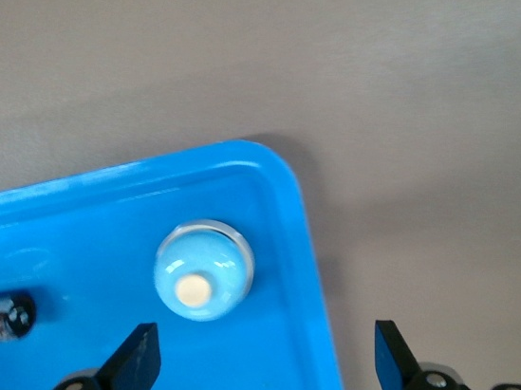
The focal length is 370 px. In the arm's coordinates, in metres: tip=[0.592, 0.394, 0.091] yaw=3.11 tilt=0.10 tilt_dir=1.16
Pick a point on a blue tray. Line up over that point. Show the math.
Blue tray: at (74, 240)
Where the gripper would land: (278, 256)
Gap right in the image ≈ -0.140 m
Gap up in the image ≈ 0.011 m
Image right, in the arm's axes = (cos(yaw), sin(yaw)) = (cos(3.11), sin(3.11)) = (-1.000, 0.032)
Image up, in the arm's axes = (-sin(yaw), cos(yaw)) = (-0.032, -1.000)
Move = gap right * image right + gap up * image up = -0.140 * (-1.000, 0.032) + 0.011 * (-0.032, -1.000) = (0.140, -0.015) m
New position = tip + move = (0.592, 0.394) + (0.140, -0.015) = (0.732, 0.379) m
Length of the move = sqrt(0.140^2 + (-0.015)^2) = 0.141 m
Lined up to begin with (within 0.02 m)? 0.141 >= 0.02, so no
